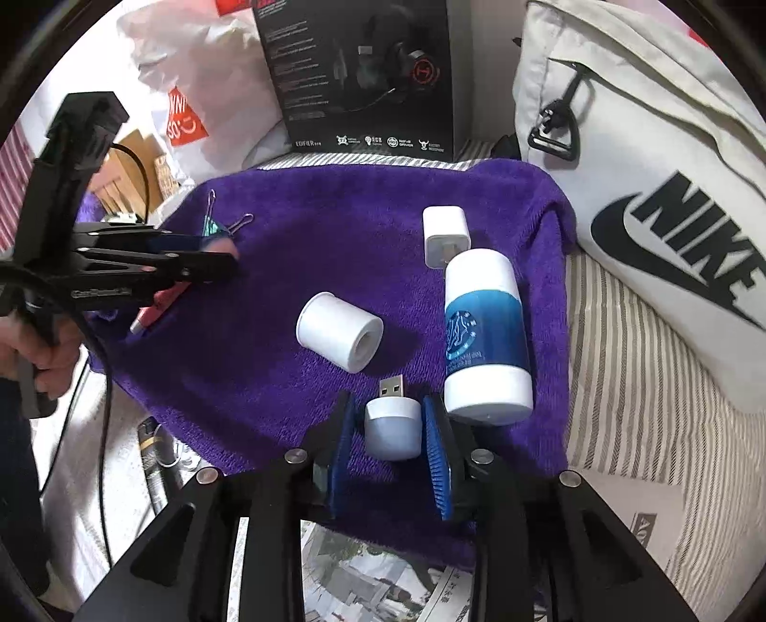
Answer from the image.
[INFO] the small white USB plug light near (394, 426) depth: 10.7 centimeters
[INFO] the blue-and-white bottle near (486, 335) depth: 10.7 centimeters
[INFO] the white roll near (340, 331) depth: 12.5 centimeters
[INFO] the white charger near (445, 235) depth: 15.2 centimeters
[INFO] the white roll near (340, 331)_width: 2.7 centimeters
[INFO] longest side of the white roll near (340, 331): 4.0 centimeters
